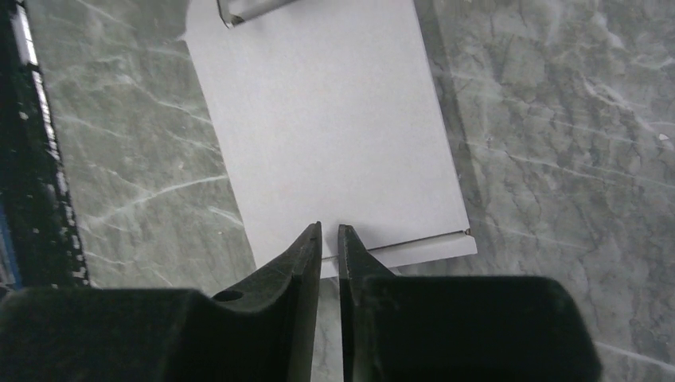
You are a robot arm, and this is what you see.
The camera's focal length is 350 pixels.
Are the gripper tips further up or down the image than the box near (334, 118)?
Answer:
In the image, the gripper tips appear further down.
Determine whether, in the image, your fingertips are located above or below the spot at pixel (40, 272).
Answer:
In the image, the fingertips are above the spot at pixel (40, 272).
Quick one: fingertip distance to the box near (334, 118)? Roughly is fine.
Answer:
The straight-line distance between the gripper tips and the box is 2 inches.
